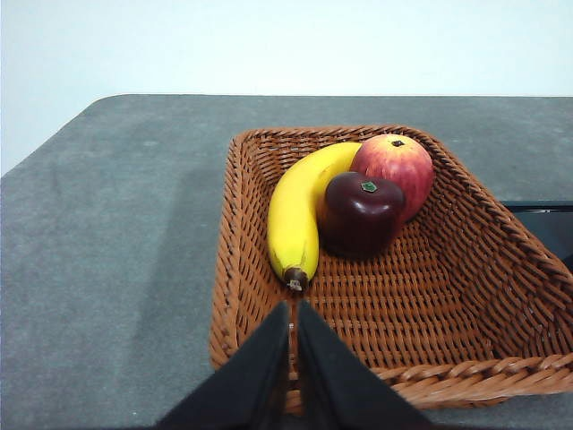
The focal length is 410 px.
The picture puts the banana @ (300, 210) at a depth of 29.5 centimetres.
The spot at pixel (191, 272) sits 30.9 centimetres from the camera.
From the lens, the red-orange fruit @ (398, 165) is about 31.4 centimetres away.
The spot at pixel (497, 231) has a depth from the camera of 26.9 centimetres.
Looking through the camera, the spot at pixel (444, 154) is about 35.1 centimetres away.
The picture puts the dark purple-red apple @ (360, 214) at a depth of 27.4 centimetres.
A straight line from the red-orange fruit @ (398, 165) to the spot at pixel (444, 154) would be 6.3 centimetres long.
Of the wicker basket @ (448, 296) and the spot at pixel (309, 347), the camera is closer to the spot at pixel (309, 347).
